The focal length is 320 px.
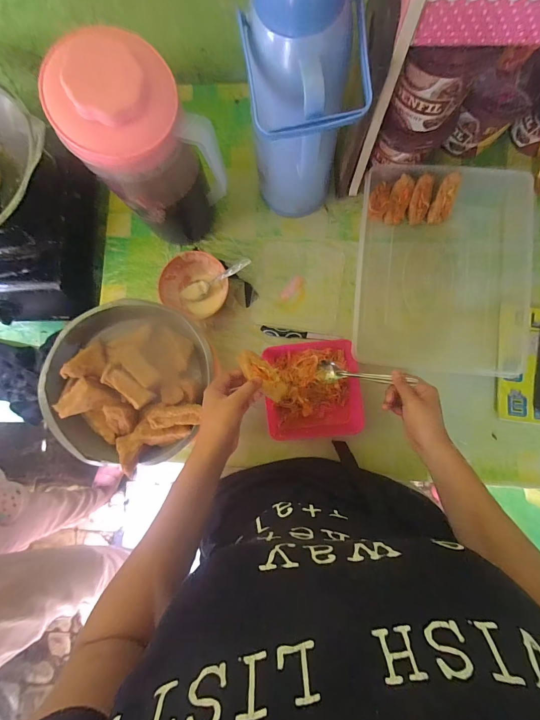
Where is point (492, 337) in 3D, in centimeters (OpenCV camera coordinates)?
(41.0, -4.2, 59.0)

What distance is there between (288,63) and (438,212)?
1.251 ft

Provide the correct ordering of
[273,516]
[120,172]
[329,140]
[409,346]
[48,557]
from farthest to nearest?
1. [48,557]
2. [409,346]
3. [329,140]
4. [120,172]
5. [273,516]

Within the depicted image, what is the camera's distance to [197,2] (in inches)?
23.04

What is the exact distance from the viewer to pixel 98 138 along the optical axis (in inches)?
14.93

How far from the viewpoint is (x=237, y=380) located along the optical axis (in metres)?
0.45

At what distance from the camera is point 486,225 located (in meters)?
0.61

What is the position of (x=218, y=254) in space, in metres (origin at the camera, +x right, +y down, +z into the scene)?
(-0.102, -0.210, 0.638)

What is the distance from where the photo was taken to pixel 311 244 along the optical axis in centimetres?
63.6

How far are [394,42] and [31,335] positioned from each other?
0.84 meters

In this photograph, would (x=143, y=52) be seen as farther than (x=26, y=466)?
No

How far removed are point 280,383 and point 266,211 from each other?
391mm

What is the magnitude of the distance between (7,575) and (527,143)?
4.553ft

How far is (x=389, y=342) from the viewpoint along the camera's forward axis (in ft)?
2.03

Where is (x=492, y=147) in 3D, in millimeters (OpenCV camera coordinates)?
(445, -425, 640)

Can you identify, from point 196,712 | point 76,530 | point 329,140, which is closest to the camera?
point 196,712

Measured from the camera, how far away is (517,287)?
1.914 feet

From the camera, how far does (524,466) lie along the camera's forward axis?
0.56 m

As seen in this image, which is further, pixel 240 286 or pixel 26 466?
pixel 26 466

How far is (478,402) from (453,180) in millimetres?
402

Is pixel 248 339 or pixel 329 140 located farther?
pixel 248 339

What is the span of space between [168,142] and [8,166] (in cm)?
43.7

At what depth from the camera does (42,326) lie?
73.8 cm
